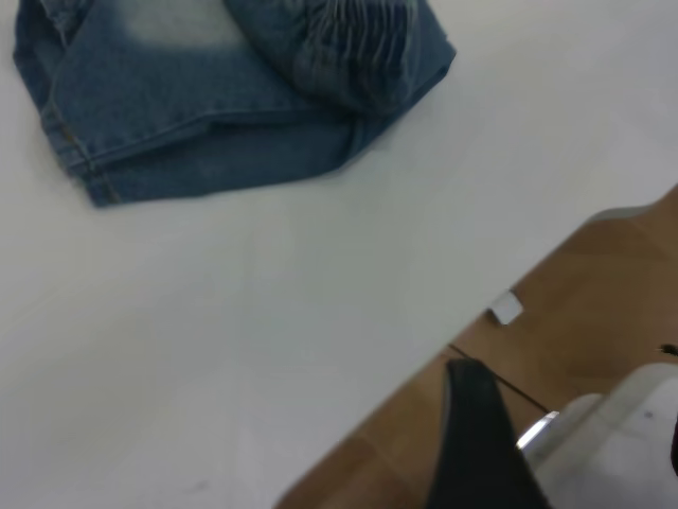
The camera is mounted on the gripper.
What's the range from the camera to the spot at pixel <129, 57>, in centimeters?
48.4 centimeters.
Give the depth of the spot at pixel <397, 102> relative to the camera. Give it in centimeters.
47.1 centimeters.
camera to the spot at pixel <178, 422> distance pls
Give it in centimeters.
41.6 centimeters.
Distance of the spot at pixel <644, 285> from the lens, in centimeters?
144.7 centimeters.
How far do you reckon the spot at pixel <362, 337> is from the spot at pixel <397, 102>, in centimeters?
17.2 centimeters.
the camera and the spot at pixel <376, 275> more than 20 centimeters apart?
Yes.
